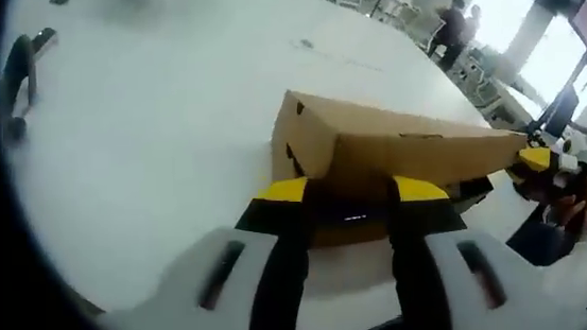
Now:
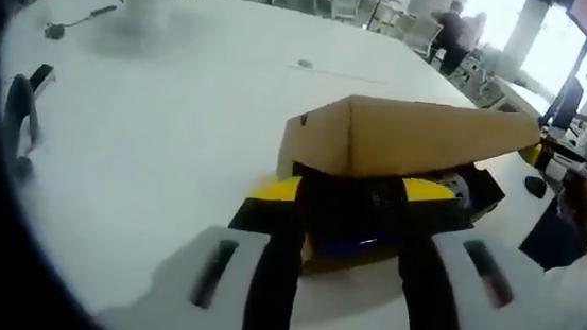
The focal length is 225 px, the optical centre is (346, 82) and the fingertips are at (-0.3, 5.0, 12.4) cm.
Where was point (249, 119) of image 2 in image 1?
[249, 92]
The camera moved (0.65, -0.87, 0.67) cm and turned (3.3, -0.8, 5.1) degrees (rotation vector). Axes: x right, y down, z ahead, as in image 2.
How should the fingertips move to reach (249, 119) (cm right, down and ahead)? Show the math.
In image 1: (249, 92)
Lens distortion: small
Without the rotation = (249, 92) rotated by (-3.3, 0.8, -5.1) degrees = (254, 113)
Disparity in y = 113 - 119 = -6 px, too small to triangulate
Depth ~ 34.2 cm
Right of the camera ~ -15.9 cm
Down from the camera ~ 6.1 cm
Offset = (right, down, depth) - fingertips = (-15.9, 6.1, 34.2) - (-0.3, 5.0, 12.4) = (-15.6, 1.1, 21.8) cm
Is that point where the fingertips would close? no
